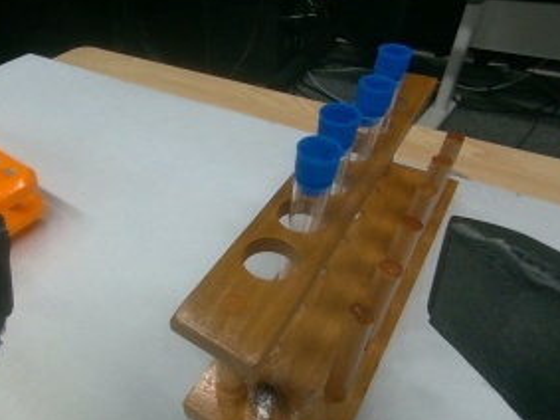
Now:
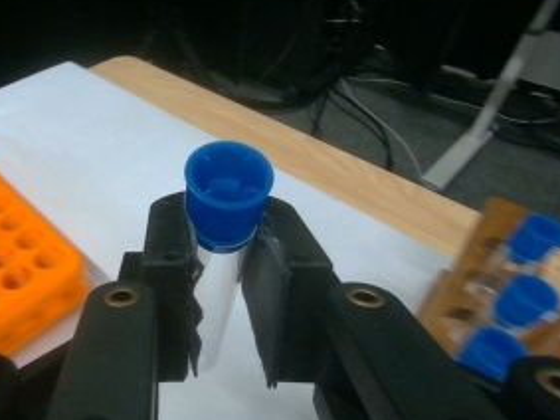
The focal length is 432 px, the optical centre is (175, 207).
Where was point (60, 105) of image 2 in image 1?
[20, 86]
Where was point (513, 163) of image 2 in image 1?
[479, 128]
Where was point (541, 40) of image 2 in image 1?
[483, 8]
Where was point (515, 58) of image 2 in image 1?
[462, 28]
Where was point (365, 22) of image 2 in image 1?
[322, 16]
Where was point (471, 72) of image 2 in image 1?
[431, 52]
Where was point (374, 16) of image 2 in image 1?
[331, 10]
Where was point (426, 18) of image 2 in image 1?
[377, 3]
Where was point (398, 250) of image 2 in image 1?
hidden
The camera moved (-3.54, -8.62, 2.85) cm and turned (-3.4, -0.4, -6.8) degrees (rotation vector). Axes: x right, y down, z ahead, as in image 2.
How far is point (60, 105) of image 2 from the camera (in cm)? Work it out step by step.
Same point in image 1: (20, 86)
Lens distortion: small
Without the rotation = (20, 86) rotated by (3.4, 0.4, 6.8) degrees = (38, 40)
Disparity in y = 40 − 105 = -65 px
Pixels from centre = 40 − 207 = -167 px
Depth = (focal length × move down − pixels from centre × move ahead) / disparity = (432 × (-8.62) − (-167) × 2.85) / (-65) = (-3723.84 − (-475.95)) / (-65) = -3247.89 / (-65) = 50.0 cm
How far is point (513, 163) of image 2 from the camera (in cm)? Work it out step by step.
Same point in image 1: (479, 128)
Lens distortion: small
Without the rotation = (479, 128) rotated by (3.4, 0.4, 6.8) degrees = (496, 138)
Disparity in y = 138 − 163 = -25 px
Pixels from centre = 138 − 207 = -69 px
Depth = (focal length × move down − pixels from centre × move ahead) / disparity = (432 × (-8.62) − (-69) × 2.85) / (-25) = (-3723.84 − (-196.65)) / (-25) = -3527.19 / (-25) = 141.1 cm
